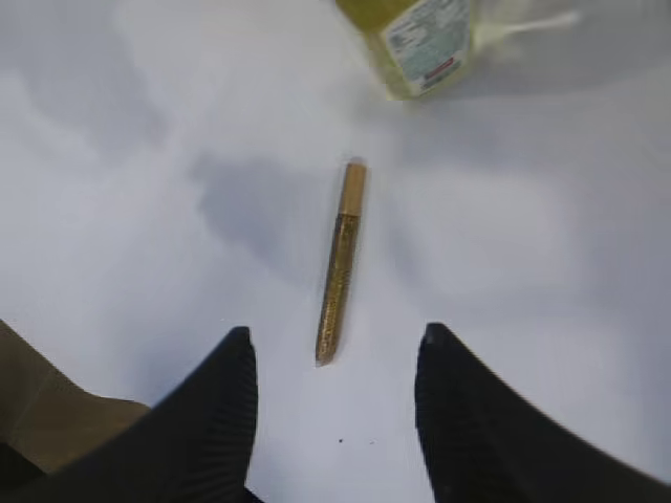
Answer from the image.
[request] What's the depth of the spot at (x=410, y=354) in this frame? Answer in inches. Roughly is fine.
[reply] ~13 inches
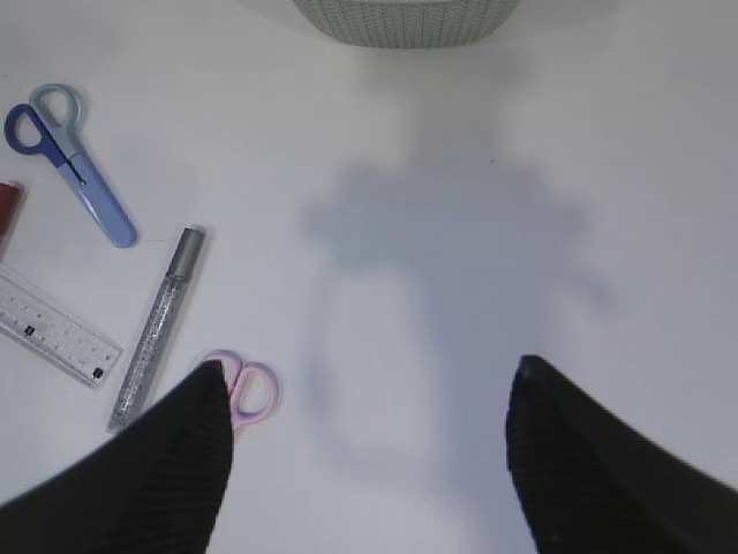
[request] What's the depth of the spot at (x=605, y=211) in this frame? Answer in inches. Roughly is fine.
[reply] ~13 inches
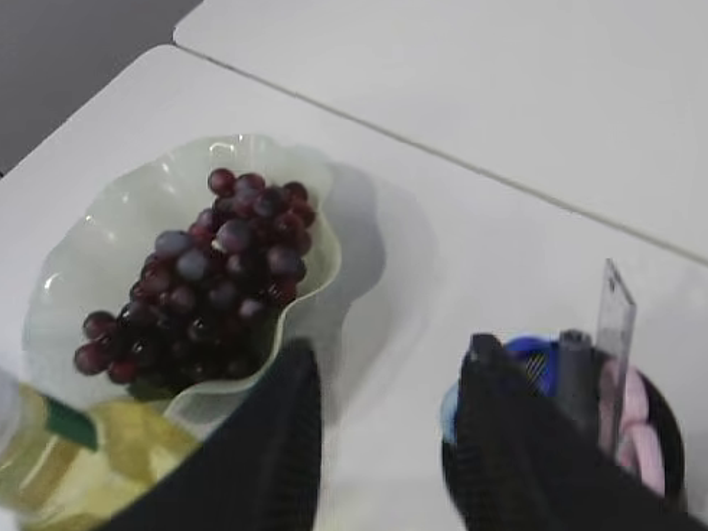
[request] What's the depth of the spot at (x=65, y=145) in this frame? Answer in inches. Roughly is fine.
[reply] ~27 inches
